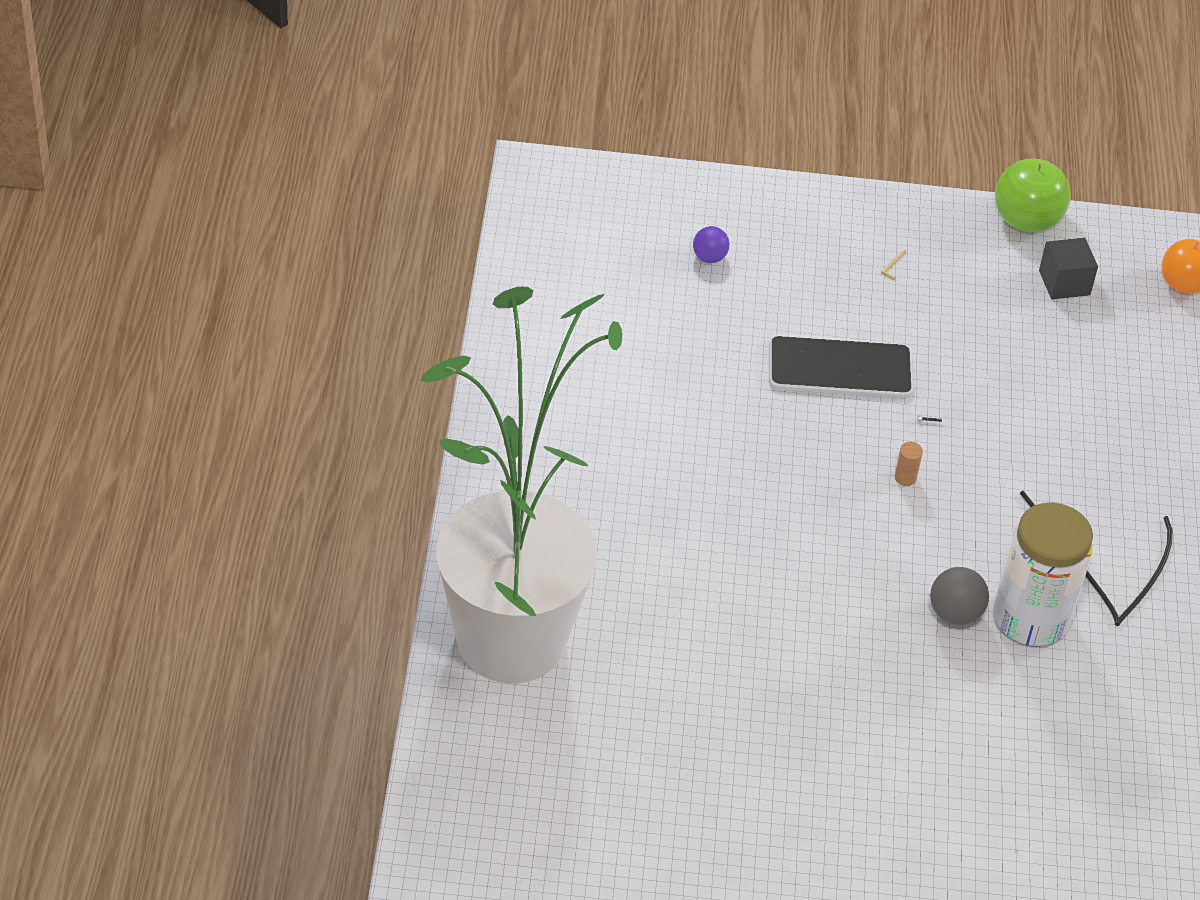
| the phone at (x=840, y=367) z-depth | 2.91m |
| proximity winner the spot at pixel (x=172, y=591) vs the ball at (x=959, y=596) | The ball at (x=959, y=596) |
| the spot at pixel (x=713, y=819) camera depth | 2.54m |
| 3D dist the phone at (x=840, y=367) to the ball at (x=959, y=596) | 0.35m |
